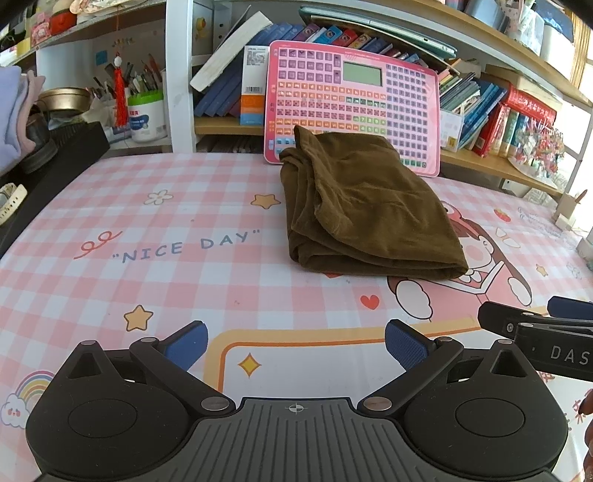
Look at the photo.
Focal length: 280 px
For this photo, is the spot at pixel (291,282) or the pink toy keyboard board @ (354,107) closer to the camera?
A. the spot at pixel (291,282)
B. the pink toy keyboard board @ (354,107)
A
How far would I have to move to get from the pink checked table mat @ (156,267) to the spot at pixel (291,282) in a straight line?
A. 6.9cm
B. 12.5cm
B
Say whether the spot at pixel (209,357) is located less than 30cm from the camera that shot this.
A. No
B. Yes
B
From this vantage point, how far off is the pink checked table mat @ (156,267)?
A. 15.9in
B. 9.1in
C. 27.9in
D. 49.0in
B
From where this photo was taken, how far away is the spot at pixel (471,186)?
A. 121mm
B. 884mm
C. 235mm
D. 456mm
D
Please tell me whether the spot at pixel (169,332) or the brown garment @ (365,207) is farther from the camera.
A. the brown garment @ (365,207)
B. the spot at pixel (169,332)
A
